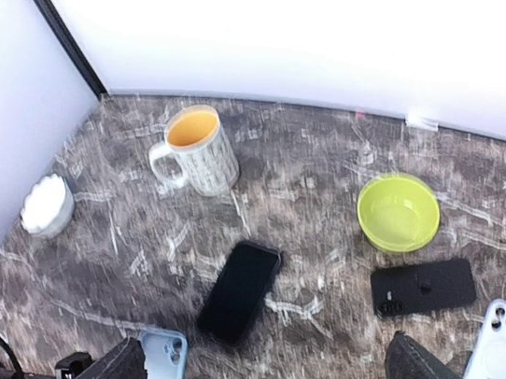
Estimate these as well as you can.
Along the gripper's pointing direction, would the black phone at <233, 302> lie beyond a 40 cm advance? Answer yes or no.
no
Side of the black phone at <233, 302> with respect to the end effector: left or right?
left
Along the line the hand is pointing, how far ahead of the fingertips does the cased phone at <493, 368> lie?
~0.109 m
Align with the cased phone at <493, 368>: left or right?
right
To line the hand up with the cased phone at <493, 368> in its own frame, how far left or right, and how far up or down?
0.285 m to the right, 0.234 m down
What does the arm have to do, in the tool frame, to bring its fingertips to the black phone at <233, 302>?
0.045 m to the left, 0.223 m down, 0.251 m forward
